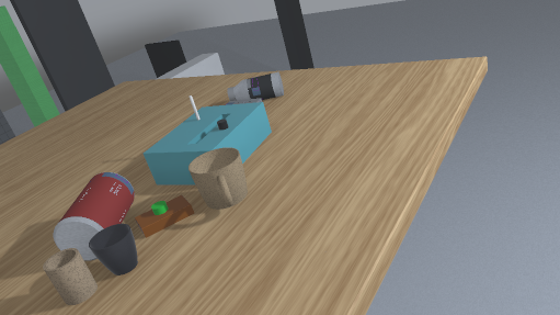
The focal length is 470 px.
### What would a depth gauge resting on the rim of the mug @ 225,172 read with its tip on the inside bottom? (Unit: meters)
0.058 metres

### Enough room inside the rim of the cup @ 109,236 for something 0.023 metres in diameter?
yes

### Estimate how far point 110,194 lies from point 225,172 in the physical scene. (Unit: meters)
0.159 metres

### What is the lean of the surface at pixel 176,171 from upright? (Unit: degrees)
0°

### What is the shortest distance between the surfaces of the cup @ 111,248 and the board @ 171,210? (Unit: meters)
0.035 metres

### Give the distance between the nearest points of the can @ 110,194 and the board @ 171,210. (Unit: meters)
0.015 metres

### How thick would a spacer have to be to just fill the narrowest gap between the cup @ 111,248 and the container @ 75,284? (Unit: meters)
0.011 metres

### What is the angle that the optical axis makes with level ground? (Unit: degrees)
25°

